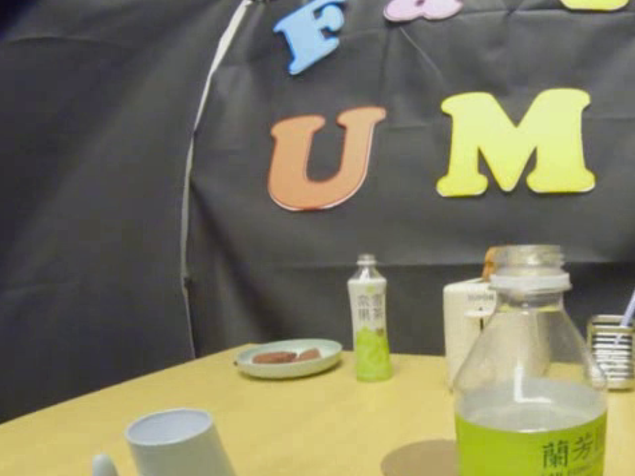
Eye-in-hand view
Operator: depth of the spot at (554, 448)
Give it in cm. Number only.
Robot: 10.8
Operator: Give me the depth of the spot at (237, 381). Give it in cm. Number only.
Robot: 74.5
Operator: Range to the spot at (288, 348) in cm? Number only.
Robot: 90.0
Operator: Of the spot at (289, 95) and the spot at (374, 281), is the latter farther from the camera? Write 1 for yes and 0 for no.
Robot: 0
Operator: between the spot at (504, 138) and the spot at (619, 227) which is further from camera
Robot: spot at (504, 138)
